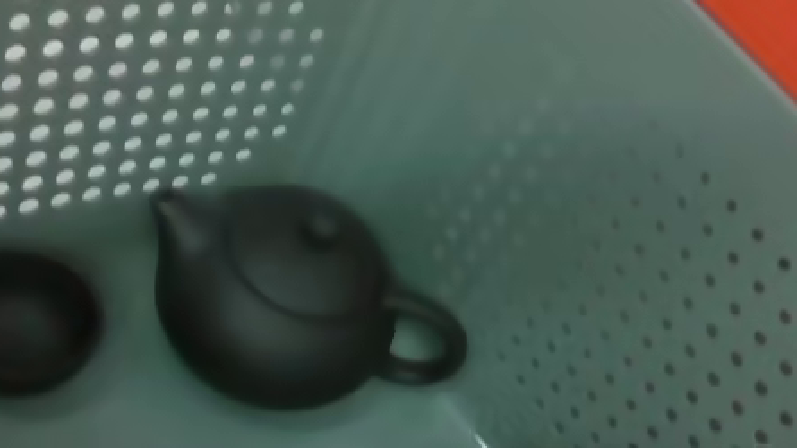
The dark teapot — how wide is it in reality?
[A] 8.4cm [B] 5.7cm [C] 12.5cm

[A]

